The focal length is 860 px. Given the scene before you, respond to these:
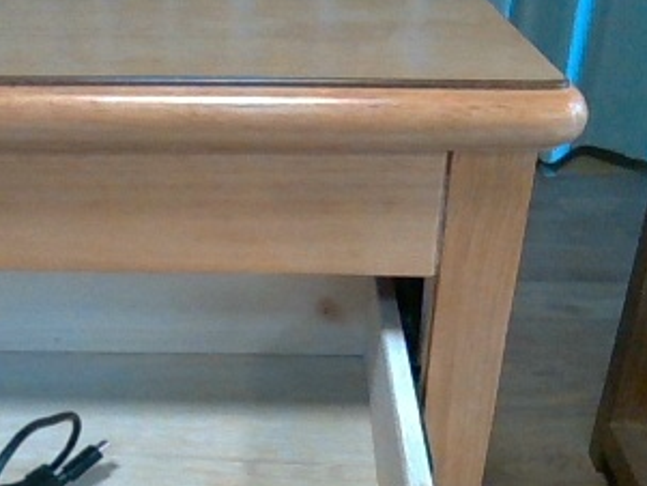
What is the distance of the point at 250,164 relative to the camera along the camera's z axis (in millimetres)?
373

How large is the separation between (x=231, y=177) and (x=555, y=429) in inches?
27.93

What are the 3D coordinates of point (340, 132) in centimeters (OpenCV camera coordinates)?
(0.7, -4.5, 35.8)

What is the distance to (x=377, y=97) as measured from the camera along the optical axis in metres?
0.357

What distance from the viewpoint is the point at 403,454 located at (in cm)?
34.6

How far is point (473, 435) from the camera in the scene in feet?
1.464

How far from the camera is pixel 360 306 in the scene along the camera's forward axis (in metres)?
0.516

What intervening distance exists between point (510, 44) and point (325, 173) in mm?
117

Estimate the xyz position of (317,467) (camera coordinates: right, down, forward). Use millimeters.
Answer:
(-4, 118, 439)

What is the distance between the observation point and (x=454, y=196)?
15.07 inches

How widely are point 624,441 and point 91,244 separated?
64.2cm

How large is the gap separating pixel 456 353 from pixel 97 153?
19.4 cm

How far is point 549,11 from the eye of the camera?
5.280 ft

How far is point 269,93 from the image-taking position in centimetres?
35.4

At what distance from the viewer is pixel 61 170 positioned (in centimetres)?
37.2

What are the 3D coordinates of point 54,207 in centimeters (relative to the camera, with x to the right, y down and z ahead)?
(-12.0, -1.6, 38.0)
